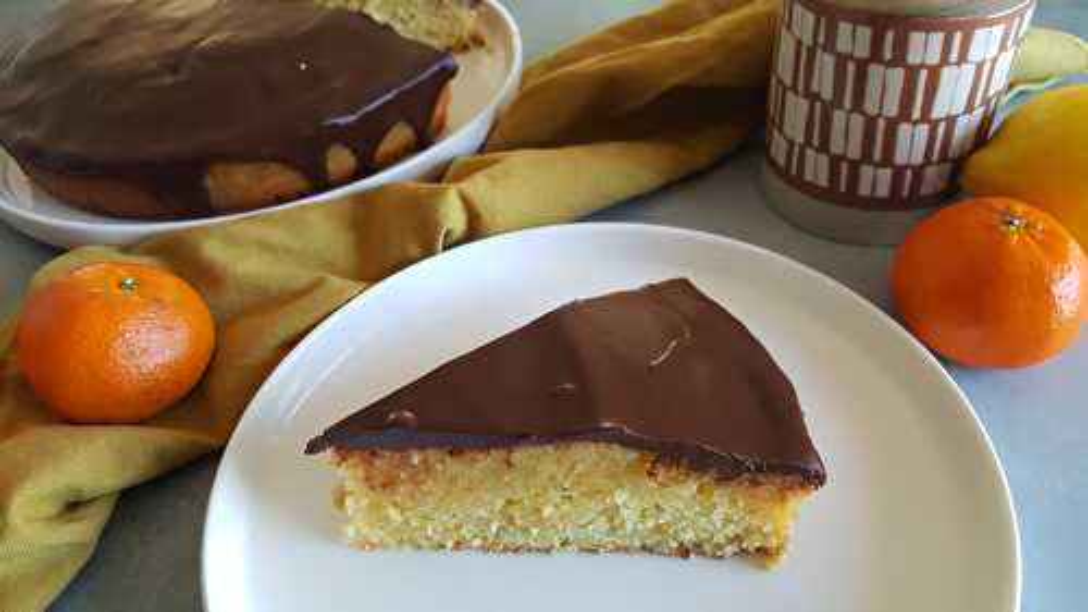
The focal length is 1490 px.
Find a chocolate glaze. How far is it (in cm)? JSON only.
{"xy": [608, 388], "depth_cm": 35.8}
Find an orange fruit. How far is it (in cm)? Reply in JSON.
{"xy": [114, 343], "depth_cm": 37.5}
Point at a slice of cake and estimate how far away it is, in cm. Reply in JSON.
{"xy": [586, 441], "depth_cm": 35.4}
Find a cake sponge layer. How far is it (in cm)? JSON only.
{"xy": [560, 504], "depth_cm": 36.7}
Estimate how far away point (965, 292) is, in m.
0.390
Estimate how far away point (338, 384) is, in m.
0.395
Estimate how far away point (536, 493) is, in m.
0.367
